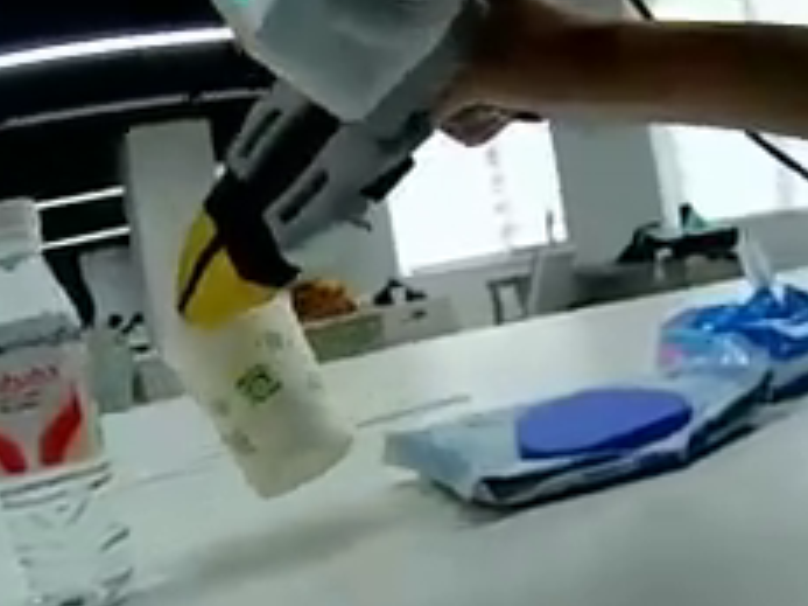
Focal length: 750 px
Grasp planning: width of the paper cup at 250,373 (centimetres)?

5.8

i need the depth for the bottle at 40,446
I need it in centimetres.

27.0

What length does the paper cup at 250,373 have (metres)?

0.084

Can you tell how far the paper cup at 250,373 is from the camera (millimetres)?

344

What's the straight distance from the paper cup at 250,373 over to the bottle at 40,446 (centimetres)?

10.8

